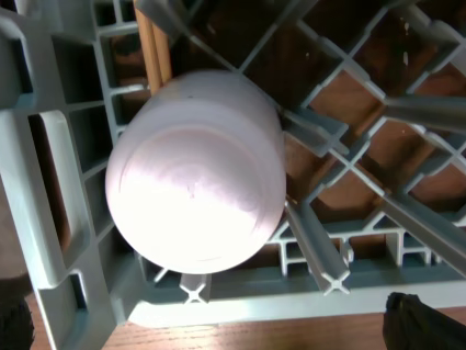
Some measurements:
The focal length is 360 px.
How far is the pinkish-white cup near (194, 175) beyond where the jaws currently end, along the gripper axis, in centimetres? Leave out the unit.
2.7

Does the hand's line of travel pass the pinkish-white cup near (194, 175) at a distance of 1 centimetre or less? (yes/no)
no

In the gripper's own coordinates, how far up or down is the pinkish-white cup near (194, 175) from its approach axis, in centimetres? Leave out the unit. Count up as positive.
3.3

